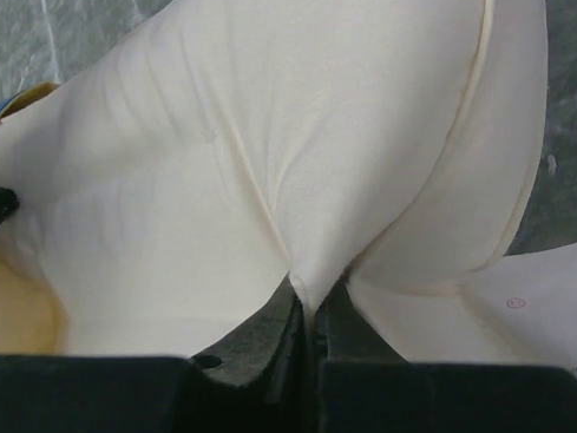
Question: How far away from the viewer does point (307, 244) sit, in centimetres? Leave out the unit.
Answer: 13.5

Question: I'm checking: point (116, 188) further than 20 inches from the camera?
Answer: No.

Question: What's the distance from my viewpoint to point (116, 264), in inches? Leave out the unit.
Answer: 9.8

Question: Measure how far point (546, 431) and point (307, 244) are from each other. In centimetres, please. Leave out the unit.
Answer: 10.7

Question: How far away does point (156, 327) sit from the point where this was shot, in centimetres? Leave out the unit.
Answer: 23.1

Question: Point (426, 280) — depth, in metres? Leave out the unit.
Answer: 0.158

